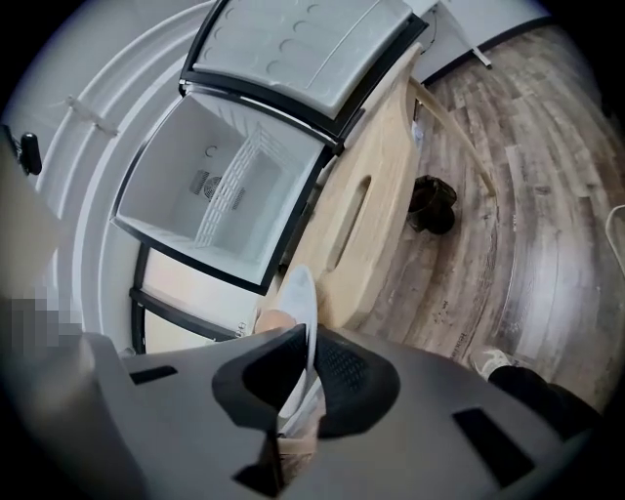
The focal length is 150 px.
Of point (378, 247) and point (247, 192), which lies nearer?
point (378, 247)

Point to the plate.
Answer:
(299, 290)

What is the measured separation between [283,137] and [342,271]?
0.399m

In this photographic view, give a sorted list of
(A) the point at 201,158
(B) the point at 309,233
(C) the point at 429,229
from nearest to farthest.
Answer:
(B) the point at 309,233 → (A) the point at 201,158 → (C) the point at 429,229

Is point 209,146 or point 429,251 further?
point 429,251

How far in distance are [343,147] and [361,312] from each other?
38.1 cm

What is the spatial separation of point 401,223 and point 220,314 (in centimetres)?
135.2

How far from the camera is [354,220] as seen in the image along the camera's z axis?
0.175 m

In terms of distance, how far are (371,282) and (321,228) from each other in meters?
0.153

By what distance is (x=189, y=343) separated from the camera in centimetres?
93.7

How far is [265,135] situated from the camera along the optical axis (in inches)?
13.45

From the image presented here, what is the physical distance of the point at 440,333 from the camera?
1.604ft

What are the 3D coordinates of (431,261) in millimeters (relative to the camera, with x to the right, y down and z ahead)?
(648, 54, 680)

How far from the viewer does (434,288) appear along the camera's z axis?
0.612 m

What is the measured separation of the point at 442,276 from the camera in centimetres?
59.0

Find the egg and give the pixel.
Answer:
(267, 320)

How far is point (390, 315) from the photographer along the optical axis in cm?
77.8

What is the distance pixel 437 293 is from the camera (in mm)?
583

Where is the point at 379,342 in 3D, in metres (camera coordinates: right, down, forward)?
(0.039, 0.054, 0.075)
